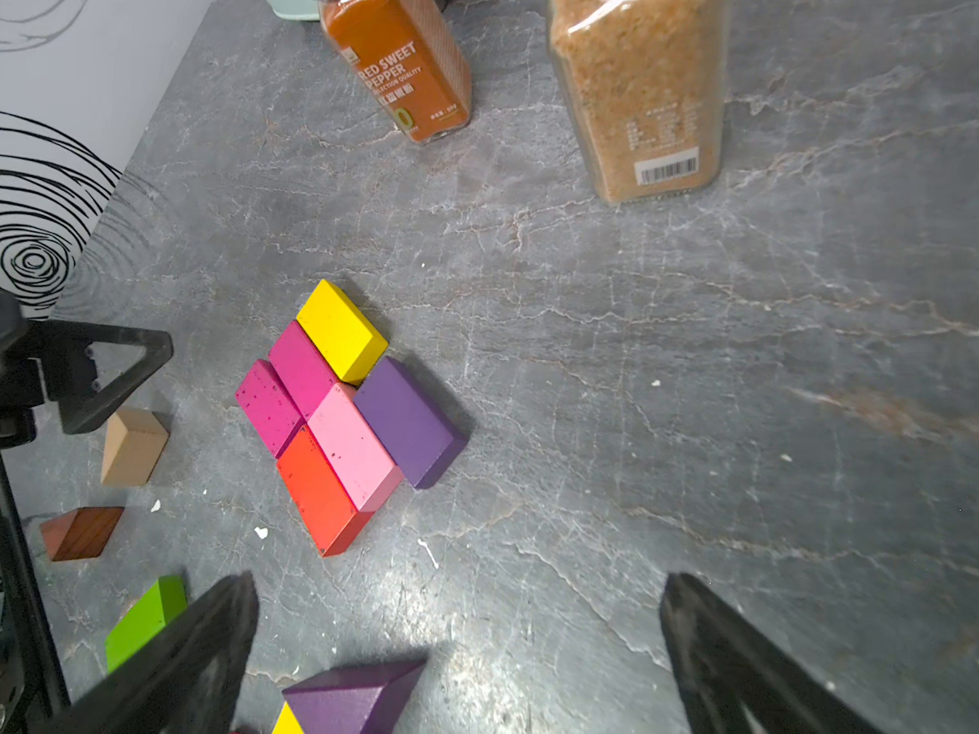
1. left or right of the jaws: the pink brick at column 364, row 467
Left.
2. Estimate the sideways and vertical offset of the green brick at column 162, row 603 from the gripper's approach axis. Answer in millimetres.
Left by 181 mm / down by 153 mm.
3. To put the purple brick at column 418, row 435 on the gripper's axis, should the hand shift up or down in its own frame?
Down.
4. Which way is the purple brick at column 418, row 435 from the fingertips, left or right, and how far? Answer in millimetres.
Left by 20 mm.
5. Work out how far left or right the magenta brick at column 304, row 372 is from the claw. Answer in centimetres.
Left by 9.2 cm.
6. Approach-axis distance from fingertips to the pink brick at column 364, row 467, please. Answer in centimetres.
Around 10.1 cm.
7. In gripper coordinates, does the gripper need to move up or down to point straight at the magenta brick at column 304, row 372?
Down.
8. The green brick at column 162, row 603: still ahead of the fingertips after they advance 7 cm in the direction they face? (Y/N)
Y.
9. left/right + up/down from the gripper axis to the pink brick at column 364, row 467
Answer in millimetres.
Left by 48 mm / down by 52 mm.
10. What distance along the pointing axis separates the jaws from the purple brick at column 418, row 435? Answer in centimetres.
Around 9.9 cm.
